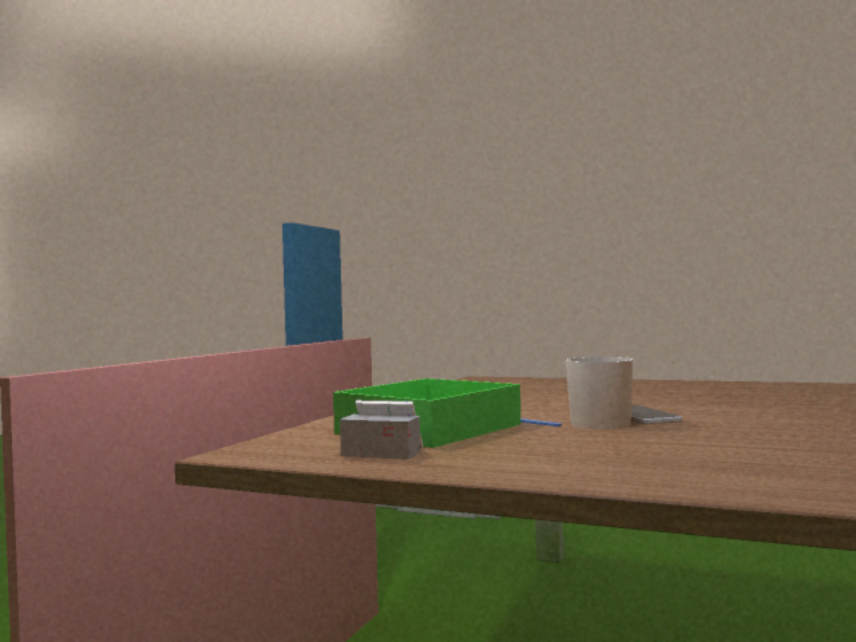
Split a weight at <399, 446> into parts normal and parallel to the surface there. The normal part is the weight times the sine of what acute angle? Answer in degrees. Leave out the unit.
0
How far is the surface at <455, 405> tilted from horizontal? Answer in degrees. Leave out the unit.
90
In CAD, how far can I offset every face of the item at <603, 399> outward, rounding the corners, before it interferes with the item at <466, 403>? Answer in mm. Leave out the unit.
73
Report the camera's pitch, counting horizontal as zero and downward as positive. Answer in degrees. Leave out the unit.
1
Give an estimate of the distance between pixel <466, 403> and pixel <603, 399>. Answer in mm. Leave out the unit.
211
